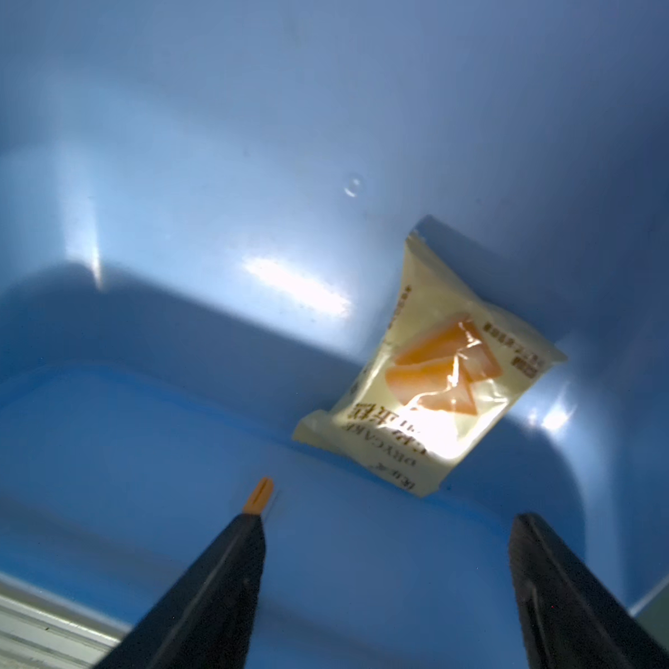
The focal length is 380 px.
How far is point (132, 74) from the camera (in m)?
0.121
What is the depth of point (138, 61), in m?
0.119
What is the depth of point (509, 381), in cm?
12.8
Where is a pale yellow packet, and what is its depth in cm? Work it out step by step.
Location: (457, 360)
Endpoints: (355, 460), (483, 302)
Span in pixels = sqrt((483 - 355)^2 + (460 - 302)^2) = 203 px
Real span ≈ 7.5 cm
Distance from the camera = focal length * real span / span in pixels = 380 * 7.5 / 203 = 14.0 cm
